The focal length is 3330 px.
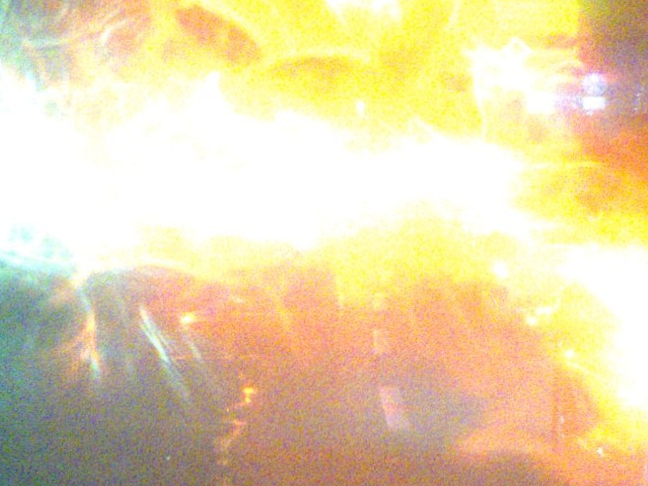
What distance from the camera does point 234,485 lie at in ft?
48.9

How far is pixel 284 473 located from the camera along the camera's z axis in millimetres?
14843

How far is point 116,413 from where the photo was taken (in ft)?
60.9

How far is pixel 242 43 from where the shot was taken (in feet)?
211

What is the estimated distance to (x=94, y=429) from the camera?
16.6 m

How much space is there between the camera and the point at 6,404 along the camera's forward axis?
1839 centimetres

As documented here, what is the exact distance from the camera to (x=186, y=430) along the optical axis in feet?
55.7

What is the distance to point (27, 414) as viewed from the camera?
18.2 m

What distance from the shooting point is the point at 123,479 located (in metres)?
14.6
